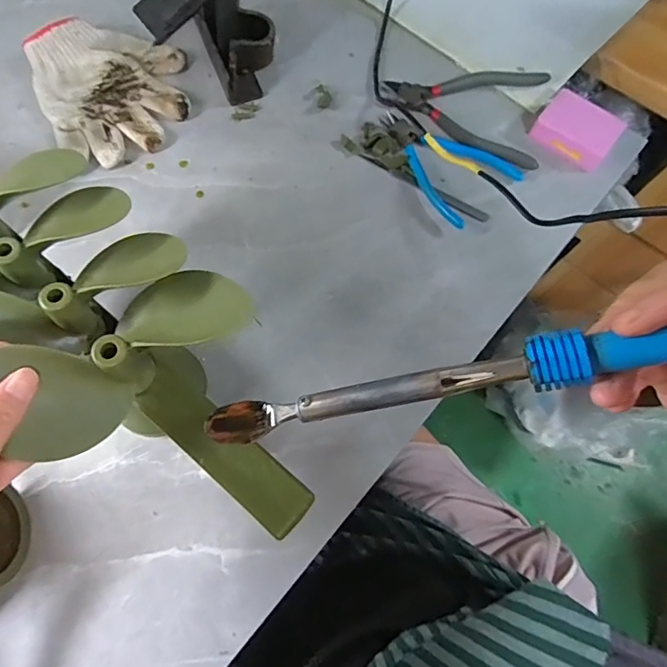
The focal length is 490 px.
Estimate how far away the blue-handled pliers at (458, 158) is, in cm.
48.9
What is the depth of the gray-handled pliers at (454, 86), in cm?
52.5
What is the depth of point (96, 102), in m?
0.502
